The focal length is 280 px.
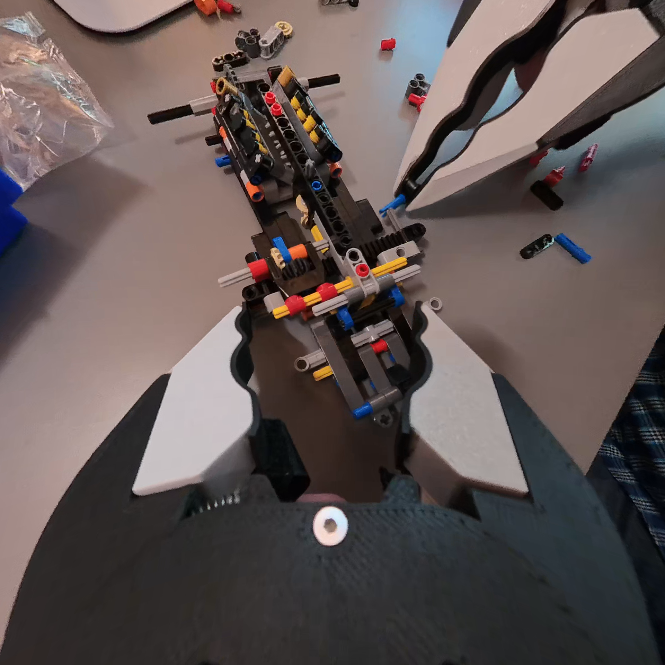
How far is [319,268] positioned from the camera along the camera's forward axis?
132 mm

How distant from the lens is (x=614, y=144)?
204mm

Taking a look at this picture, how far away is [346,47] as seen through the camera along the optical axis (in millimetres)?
204

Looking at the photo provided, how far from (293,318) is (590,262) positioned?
192 millimetres

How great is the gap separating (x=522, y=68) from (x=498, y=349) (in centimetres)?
15.2

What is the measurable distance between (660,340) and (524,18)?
8.70 inches

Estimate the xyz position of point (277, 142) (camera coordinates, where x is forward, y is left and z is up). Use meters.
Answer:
(0.145, 0.029, 0.099)

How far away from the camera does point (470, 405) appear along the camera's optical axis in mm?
77

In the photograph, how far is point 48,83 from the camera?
163 millimetres

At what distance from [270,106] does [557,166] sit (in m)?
0.196

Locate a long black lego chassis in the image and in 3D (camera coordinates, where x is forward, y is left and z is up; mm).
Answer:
[306, 201], at (146, 14, 69)

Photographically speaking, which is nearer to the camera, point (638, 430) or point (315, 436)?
point (315, 436)

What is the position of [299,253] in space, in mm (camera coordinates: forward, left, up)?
(133, 16, 38)

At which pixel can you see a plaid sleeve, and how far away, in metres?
(640, 432), 0.208 metres

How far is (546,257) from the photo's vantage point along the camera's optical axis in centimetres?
17.7

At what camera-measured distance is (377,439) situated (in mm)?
142

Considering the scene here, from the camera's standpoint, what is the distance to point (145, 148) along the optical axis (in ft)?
0.555

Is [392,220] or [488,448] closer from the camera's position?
[488,448]

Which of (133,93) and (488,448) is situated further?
(133,93)

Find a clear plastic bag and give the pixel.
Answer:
(39, 100)

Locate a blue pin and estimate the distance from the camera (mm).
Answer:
(574, 249), 175 mm
